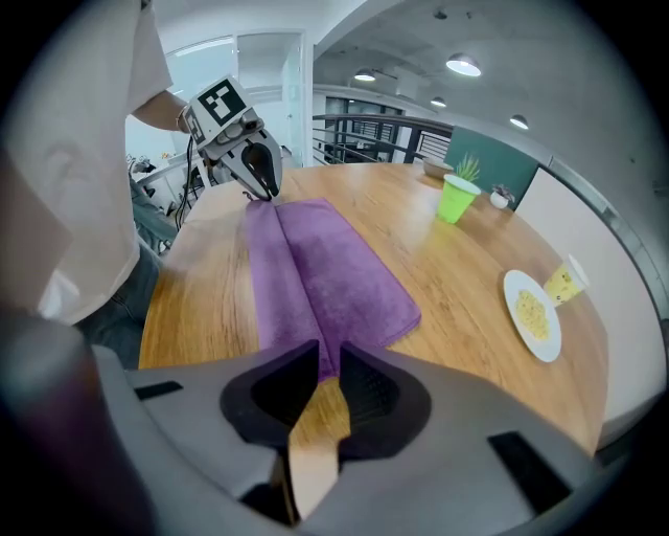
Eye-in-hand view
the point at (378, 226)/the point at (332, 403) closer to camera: The point at (332, 403).
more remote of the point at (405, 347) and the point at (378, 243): The point at (378, 243).
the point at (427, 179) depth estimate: 0.434 m.
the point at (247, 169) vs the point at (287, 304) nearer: The point at (287, 304).
